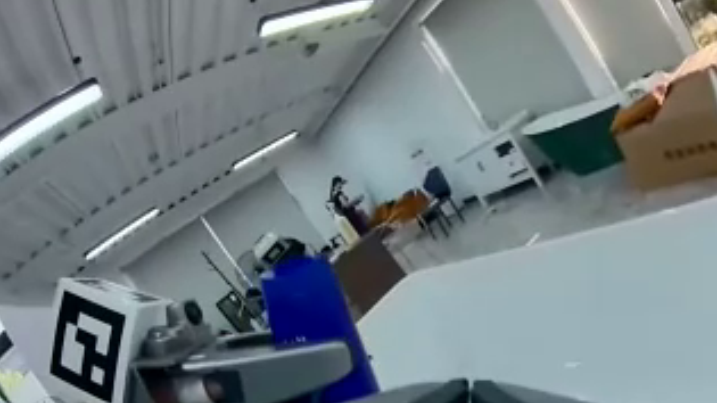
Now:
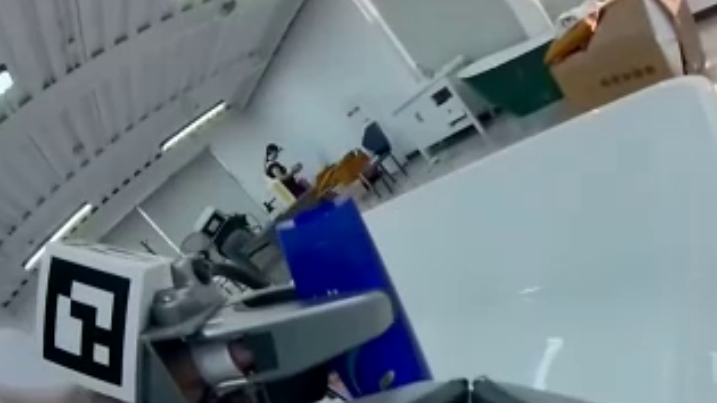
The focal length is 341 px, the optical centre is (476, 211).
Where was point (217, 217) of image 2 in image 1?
[280, 242]
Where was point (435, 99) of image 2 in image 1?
[498, 150]
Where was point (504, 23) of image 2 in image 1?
[569, 83]
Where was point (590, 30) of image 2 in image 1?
[657, 104]
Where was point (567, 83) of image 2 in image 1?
[630, 149]
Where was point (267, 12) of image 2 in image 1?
[345, 53]
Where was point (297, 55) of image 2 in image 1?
[368, 95]
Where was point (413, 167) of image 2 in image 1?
[469, 213]
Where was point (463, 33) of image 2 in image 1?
[529, 88]
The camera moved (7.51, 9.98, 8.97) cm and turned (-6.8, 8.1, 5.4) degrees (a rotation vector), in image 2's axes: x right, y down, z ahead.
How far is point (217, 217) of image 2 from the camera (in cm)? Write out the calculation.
Match in image 1: (280, 242)
Lens distortion: too large to triangulate
Estimated depth: about 275.0 cm
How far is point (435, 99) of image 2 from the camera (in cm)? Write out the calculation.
Match in image 1: (498, 150)
Lens distortion: small
Corrected for the turn = (498, 150) rotated by (6.8, -8.1, -5.4) degrees = (442, 107)
Shift in y = 107 - 99 = 8 px, too small to triangulate
Estimated depth: about 365.6 cm
